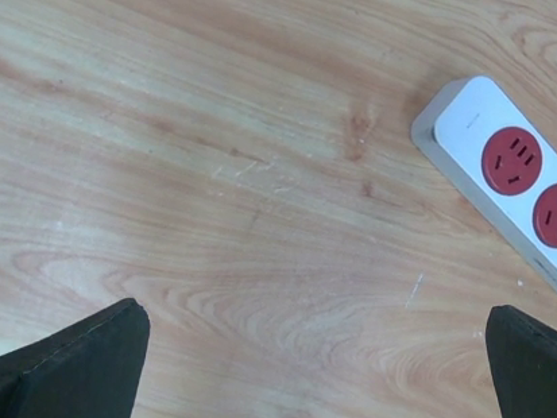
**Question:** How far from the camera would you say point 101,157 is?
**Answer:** approx. 29.5 cm

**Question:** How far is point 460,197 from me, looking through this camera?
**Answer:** approx. 33.4 cm

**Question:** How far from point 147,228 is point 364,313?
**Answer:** approx. 12.8 cm

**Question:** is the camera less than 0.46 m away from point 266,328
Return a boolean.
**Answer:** true

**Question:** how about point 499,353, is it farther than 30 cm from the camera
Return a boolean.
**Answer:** false

